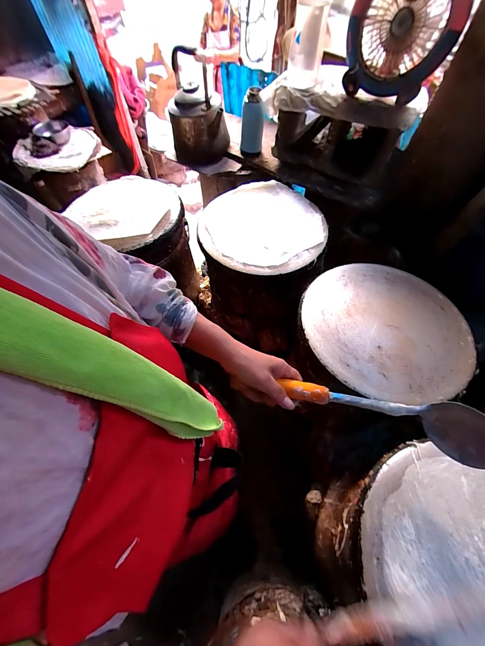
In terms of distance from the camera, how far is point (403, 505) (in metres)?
0.408

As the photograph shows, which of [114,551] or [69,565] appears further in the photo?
[114,551]

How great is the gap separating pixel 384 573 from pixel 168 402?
1.353ft

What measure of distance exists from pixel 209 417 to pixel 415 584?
37.6cm

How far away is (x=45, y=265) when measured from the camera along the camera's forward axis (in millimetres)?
202

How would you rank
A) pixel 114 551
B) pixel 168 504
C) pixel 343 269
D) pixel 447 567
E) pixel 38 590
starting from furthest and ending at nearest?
pixel 343 269 > pixel 447 567 > pixel 168 504 > pixel 114 551 > pixel 38 590

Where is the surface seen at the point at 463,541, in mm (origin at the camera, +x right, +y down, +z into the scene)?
(324, 320, 378)

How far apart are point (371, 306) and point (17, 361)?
24.56 inches

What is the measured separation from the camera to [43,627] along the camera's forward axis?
0.145 metres

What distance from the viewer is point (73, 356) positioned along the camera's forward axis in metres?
0.168

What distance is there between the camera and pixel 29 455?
148 millimetres

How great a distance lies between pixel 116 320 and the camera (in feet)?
0.815

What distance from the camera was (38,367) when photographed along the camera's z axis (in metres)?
0.153

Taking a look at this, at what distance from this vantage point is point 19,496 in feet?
0.463

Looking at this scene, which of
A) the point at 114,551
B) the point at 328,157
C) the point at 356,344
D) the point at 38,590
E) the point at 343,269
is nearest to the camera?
the point at 38,590

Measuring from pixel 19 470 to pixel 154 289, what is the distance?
0.269 meters

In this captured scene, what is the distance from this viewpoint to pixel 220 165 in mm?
1061

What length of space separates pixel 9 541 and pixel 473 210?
3.525 ft

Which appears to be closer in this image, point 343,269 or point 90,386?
point 90,386

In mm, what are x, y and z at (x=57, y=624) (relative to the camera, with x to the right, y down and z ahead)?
(-108, 177, 151)

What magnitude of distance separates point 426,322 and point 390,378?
0.172 metres

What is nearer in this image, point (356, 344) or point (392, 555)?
point (392, 555)

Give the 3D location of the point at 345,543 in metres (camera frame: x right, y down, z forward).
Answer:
(0.181, 0.386, 0.452)
